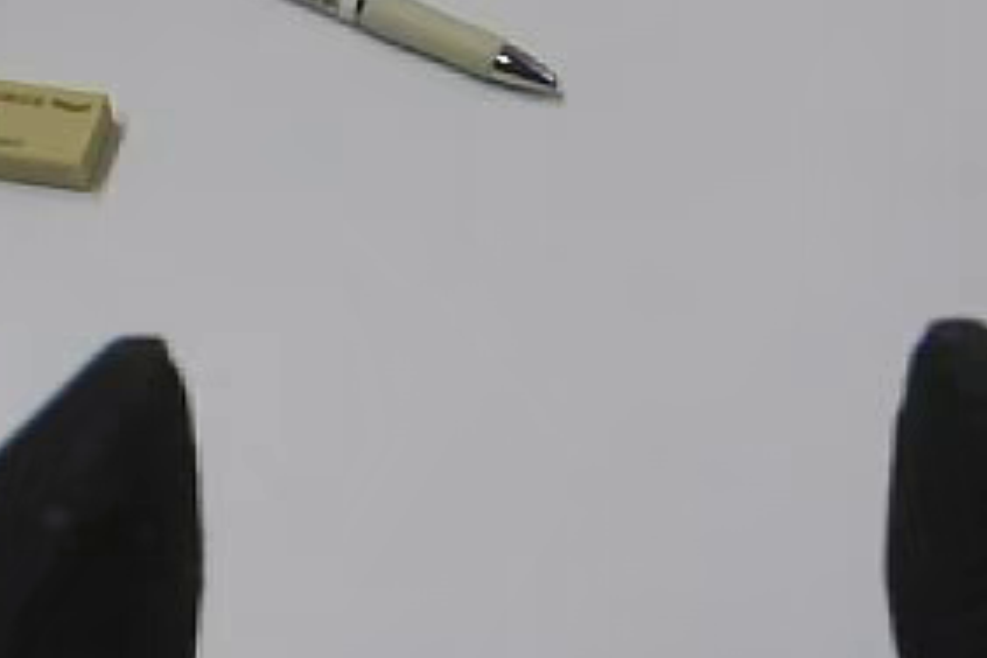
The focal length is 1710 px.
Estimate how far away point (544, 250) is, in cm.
39.7
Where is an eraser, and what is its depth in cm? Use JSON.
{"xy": [26, 131], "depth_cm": 39.6}
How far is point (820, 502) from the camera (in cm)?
36.3
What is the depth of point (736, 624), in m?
0.345
